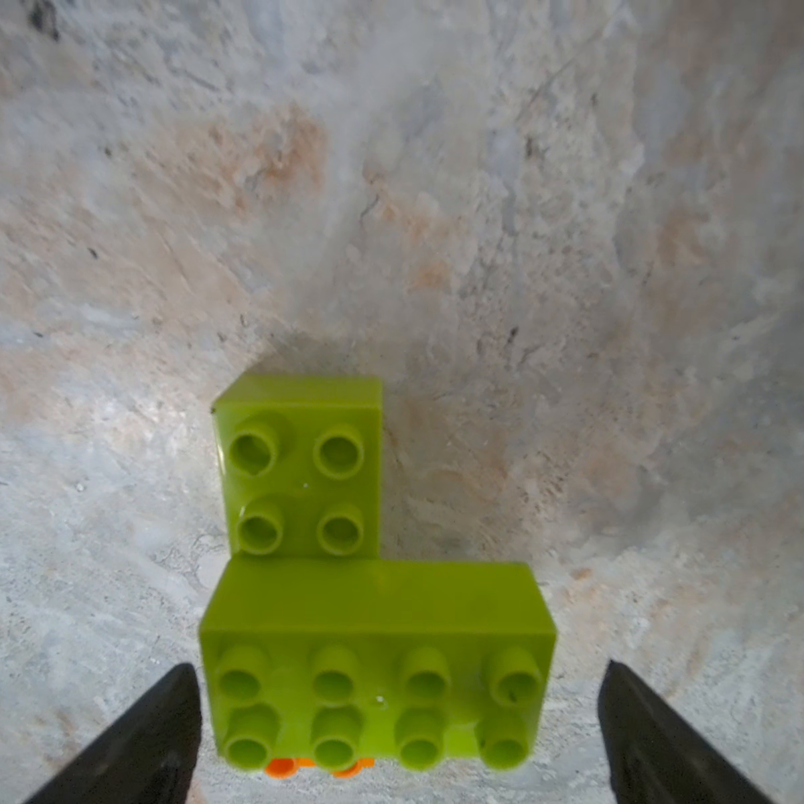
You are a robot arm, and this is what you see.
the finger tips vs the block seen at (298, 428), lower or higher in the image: lower
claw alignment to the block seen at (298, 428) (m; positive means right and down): [-0.02, -0.05]
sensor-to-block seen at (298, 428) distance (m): 0.08
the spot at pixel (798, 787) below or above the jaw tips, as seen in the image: below
